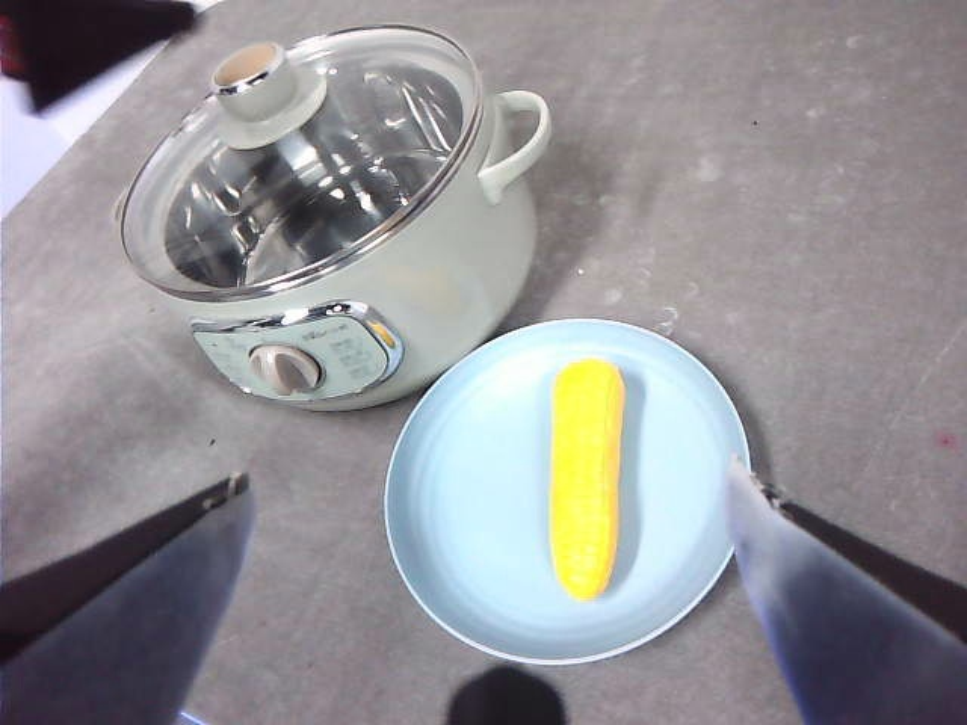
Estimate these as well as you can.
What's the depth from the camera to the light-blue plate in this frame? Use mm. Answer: Its depth is about 415 millimetres.
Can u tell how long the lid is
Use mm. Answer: 241 millimetres end to end.
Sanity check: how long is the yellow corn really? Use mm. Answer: Roughly 128 millimetres.
